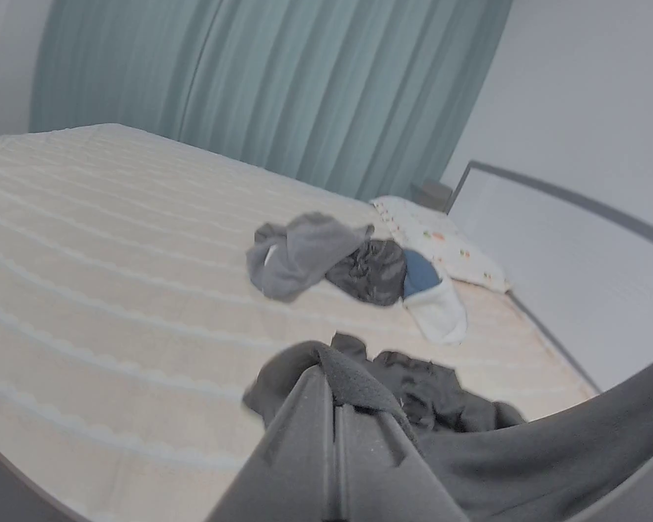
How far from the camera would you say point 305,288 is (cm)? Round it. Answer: Roughly 48 cm.
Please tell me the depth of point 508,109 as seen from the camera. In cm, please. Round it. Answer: Roughly 102 cm.
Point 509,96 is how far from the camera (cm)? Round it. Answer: Roughly 102 cm.
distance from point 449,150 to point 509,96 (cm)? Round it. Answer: Roughly 54 cm.
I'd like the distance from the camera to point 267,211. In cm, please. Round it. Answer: Roughly 74 cm.
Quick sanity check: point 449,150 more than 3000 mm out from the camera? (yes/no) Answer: No.
